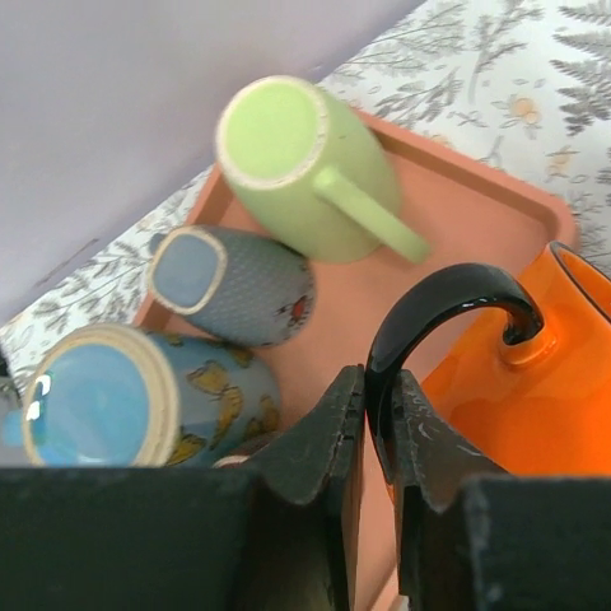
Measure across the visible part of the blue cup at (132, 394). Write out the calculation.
Real span ~ 13.1 cm
Edges: (24, 394), (278, 394)
Span in pixels = 278 - 24 = 254 px
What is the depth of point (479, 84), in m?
0.36
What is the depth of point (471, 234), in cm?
32.8
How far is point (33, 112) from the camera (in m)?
0.30
